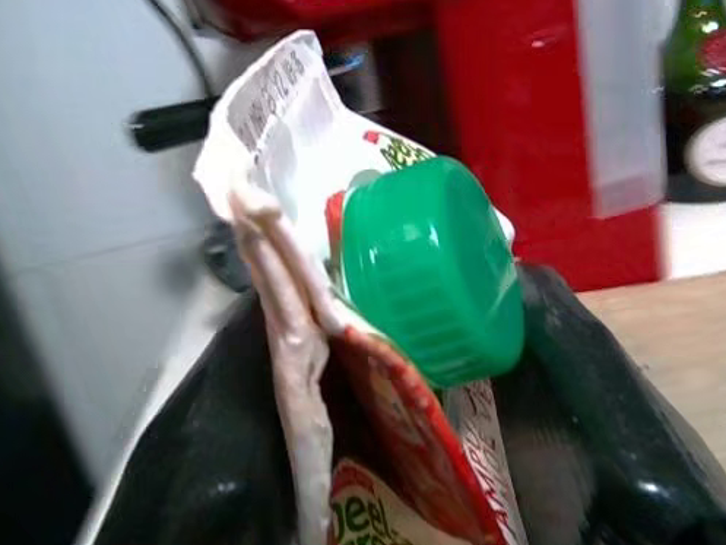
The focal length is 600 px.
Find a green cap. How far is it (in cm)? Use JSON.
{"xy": [427, 262], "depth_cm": 6.4}
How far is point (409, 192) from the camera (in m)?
0.070
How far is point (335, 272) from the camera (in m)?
0.068
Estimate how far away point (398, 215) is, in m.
0.068
